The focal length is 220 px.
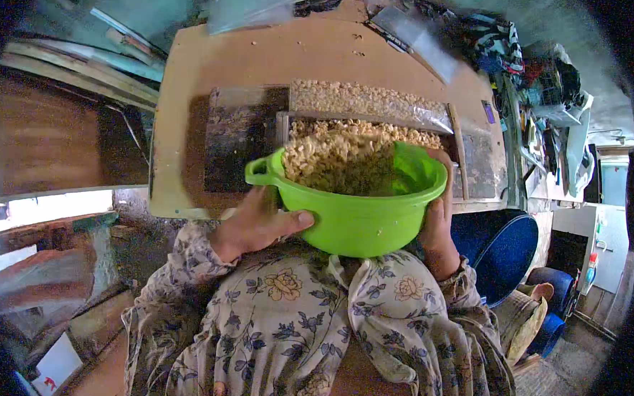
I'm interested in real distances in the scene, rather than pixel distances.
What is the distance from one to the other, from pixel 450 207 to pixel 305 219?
0.595 ft

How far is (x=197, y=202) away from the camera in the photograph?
0.410 m

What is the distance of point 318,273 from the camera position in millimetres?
208

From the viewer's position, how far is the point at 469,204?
0.519 meters

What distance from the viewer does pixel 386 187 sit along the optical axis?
1.113ft

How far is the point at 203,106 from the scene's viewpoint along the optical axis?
38.6cm

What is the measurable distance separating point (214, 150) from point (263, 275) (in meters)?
0.289

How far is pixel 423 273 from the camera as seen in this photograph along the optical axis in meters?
0.222

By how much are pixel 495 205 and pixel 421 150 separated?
1.584 feet

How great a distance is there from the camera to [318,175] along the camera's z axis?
30.6 cm

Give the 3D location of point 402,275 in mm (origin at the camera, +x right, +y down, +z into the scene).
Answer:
(90, 81, 209)

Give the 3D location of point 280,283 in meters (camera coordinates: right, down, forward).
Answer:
(-0.035, 0.082, 0.199)

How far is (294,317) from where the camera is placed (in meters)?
0.172

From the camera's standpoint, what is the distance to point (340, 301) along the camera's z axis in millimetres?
184

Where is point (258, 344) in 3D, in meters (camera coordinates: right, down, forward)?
(-0.046, 0.121, 0.148)

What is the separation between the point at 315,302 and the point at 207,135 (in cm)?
36.9
